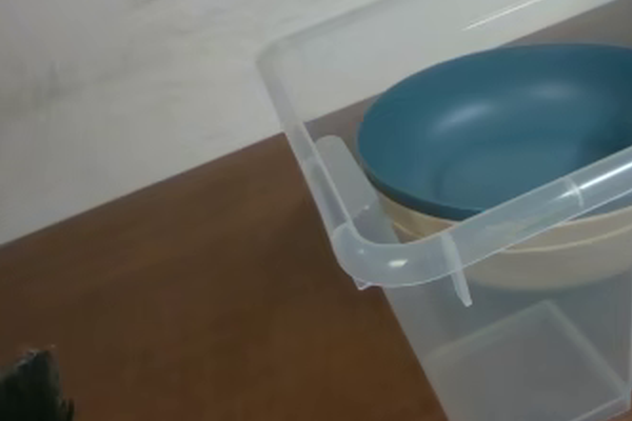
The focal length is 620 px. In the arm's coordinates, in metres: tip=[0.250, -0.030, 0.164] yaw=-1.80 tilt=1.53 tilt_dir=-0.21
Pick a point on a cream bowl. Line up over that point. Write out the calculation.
Cream bowl: at (591, 229)
Going straight down, the gripper lands: below the image
Error right in the image ~ 0.058 m
Error up in the image ~ 0.098 m
Image right, in the arm's axes = (cos(yaw), sin(yaw)) = (cos(-1.80), sin(-1.80)) = (-0.227, -0.974)
Image up, in the arm's axes = (-sin(yaw), cos(yaw)) = (0.974, -0.227)
Move = error right * image right + error up * image up = 0.058 * (-0.227, -0.974) + 0.098 * (0.974, -0.227) = (0.082, -0.079) m
New position = tip + move = (0.250, -0.030) + (0.082, -0.079) = (0.332, -0.109) m
Distance to move = sqrt(0.082**2 + (-0.079)**2) = 0.114 m
Lined up to begin with (within 0.02 m)? 0.114 >= 0.02, so no
